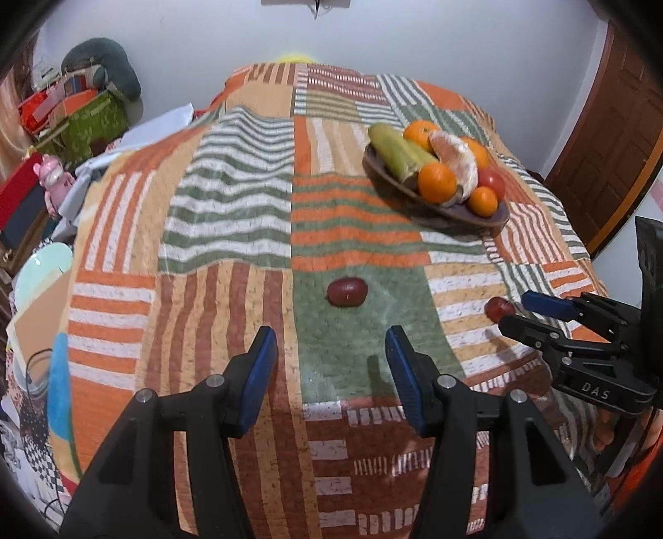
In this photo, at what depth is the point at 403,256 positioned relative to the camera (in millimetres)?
211

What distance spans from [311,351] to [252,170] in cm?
19.9

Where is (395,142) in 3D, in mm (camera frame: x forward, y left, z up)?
(241, -67, 133)

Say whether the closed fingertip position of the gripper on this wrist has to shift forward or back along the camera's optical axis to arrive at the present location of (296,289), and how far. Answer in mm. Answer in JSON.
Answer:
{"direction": "forward", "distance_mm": 45}

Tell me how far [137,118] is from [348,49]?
123.8 cm

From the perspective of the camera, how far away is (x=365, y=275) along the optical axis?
0.630 feet

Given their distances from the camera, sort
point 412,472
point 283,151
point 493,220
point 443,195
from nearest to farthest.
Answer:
point 412,472 < point 443,195 < point 493,220 < point 283,151

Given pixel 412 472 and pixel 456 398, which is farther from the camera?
pixel 412 472

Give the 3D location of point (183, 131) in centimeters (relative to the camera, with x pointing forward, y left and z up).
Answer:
(30.7, 23.3, 21.3)

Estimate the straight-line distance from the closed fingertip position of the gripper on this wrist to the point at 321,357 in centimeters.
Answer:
1.9

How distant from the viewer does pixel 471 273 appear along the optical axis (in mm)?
206

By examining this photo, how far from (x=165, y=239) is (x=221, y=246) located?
0.055 m

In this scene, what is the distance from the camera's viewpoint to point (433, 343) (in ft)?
0.536

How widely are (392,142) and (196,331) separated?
25.2 centimetres

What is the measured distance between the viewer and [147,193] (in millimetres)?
190

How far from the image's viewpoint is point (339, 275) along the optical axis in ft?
0.626

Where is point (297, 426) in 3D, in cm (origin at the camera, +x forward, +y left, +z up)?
(11.7, 1.9, -8.6)

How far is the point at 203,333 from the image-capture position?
143mm

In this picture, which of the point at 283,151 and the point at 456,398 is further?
the point at 283,151

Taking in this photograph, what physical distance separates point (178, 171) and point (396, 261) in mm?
226

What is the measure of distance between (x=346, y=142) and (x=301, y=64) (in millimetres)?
331

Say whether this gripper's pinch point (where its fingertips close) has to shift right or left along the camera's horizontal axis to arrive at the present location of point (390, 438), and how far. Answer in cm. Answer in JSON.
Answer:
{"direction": "right", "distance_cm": 3.1}

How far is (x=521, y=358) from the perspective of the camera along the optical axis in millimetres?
156

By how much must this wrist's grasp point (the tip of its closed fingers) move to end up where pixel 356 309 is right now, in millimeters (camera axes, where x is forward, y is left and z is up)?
(45, -17, 6)

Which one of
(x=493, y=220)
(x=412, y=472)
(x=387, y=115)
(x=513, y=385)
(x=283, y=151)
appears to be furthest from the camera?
(x=387, y=115)

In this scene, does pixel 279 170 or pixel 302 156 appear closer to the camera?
pixel 279 170

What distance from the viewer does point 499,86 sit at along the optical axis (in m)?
1.023
